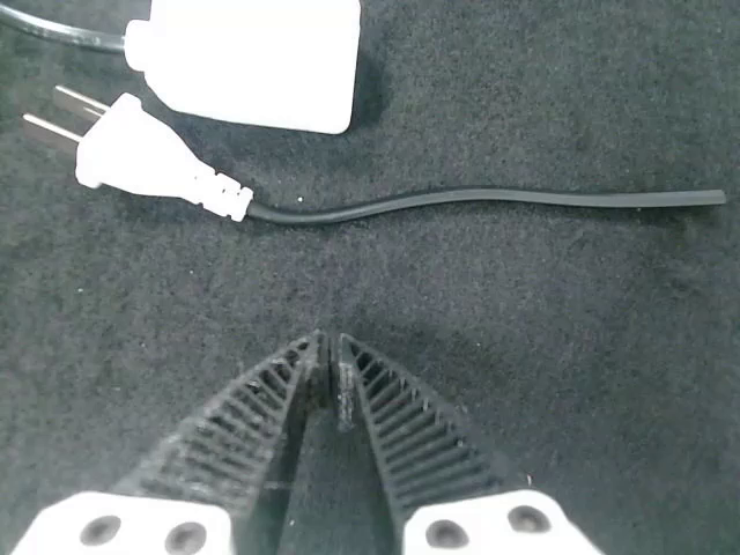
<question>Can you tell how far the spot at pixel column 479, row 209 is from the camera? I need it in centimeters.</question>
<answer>approximately 13.8 cm</answer>
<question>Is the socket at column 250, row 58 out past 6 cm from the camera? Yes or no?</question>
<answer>yes</answer>
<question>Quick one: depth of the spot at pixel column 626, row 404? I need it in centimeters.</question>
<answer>approximately 13.7 cm</answer>
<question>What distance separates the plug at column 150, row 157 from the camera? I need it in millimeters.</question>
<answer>approximately 124 mm</answer>
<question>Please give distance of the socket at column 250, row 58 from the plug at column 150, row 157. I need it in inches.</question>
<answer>approximately 1.3 in</answer>
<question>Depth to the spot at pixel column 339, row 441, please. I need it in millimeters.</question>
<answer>approximately 132 mm</answer>
